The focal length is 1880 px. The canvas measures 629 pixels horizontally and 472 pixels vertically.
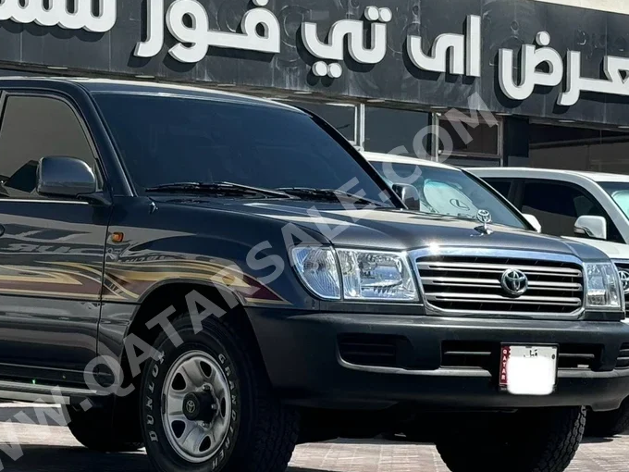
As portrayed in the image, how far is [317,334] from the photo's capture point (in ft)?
26.9

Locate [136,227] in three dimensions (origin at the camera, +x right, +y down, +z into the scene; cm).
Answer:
(-84, -4, 889)

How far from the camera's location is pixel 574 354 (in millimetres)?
8967

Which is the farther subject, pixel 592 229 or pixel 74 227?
pixel 592 229

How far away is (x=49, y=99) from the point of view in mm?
9767

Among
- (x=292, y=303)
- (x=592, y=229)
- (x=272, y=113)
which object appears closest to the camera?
(x=292, y=303)

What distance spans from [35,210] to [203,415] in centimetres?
152

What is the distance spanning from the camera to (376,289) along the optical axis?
8412 mm

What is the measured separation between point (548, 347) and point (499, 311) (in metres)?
0.29

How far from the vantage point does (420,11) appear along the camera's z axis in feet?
83.4

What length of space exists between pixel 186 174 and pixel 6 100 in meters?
1.24

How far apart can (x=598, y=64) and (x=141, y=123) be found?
747 inches

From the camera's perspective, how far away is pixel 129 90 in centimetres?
974

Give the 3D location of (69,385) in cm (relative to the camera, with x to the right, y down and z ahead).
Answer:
(-120, 73, 914)

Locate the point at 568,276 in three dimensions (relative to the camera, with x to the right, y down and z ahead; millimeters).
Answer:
(1217, 194, 9096)

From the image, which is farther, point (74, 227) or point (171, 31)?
point (171, 31)

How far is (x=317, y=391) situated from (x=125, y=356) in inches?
44.6

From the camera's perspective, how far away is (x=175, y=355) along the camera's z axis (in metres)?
8.66

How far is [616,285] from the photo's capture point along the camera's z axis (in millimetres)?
9406

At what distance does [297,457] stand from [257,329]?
3.43 m

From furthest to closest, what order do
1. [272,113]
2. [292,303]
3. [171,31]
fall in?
[171,31] > [272,113] > [292,303]

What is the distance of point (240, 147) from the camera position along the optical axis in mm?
9693

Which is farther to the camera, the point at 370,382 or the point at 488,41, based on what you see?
the point at 488,41
